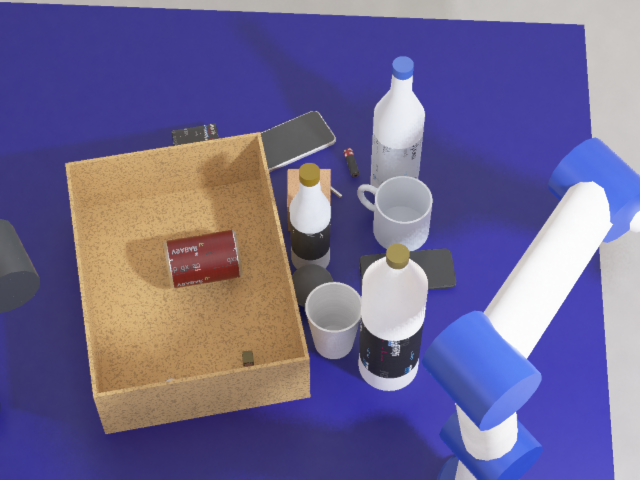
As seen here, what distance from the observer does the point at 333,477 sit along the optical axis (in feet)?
6.293

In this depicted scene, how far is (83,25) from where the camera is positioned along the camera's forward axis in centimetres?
236.9

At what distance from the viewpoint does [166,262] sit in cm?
202.7

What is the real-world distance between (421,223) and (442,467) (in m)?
0.382

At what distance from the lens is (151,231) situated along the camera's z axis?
213.6cm

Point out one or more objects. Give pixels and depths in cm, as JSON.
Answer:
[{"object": "can", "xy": [203, 259], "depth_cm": 202.8}, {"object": "battery", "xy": [351, 163], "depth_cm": 219.2}]

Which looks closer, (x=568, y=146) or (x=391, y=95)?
(x=391, y=95)

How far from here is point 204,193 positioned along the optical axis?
7.135 ft

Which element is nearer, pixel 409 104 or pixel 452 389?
pixel 452 389

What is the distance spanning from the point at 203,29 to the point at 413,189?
516 mm

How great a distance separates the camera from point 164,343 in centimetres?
203.0

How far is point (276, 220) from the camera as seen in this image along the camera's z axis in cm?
200.7

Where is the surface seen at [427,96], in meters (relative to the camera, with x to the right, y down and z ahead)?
(0.180, -0.241, 2.283)

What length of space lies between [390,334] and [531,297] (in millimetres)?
347

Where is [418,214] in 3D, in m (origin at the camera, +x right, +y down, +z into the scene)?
(0.156, -0.040, 2.151)

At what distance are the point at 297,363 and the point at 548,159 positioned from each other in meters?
0.600

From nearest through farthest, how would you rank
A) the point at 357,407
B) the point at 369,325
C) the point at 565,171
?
the point at 565,171 → the point at 369,325 → the point at 357,407

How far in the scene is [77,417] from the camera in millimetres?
1969
